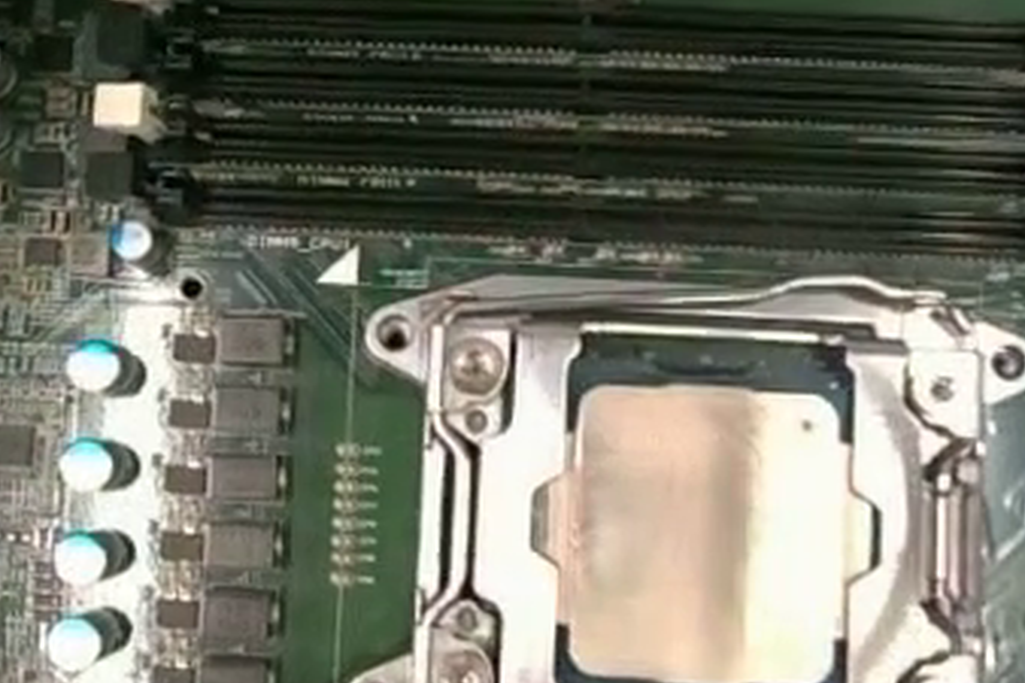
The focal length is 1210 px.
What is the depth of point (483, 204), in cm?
18.6
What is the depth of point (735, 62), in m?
0.187
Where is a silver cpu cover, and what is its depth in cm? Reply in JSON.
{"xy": [702, 572], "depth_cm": 17.4}
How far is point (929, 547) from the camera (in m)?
0.175
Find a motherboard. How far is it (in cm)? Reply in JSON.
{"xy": [344, 374], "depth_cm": 18.5}
